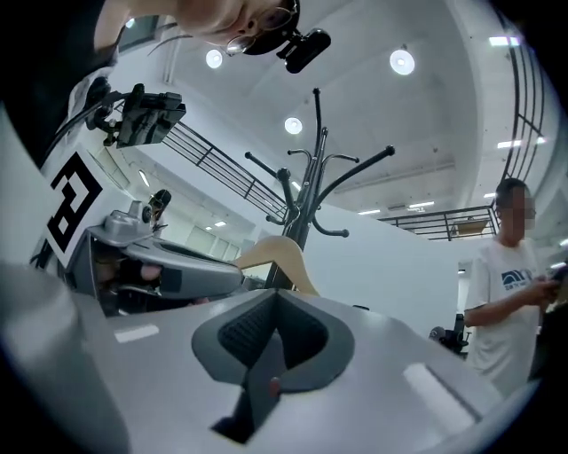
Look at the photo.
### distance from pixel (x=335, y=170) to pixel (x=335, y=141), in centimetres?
121.8 cm

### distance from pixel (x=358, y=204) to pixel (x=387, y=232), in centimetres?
392.2 cm

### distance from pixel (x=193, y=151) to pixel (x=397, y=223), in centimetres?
621.8 cm

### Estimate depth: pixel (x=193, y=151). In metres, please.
2.901 m

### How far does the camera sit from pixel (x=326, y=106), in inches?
115.6 in

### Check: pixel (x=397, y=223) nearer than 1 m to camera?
no

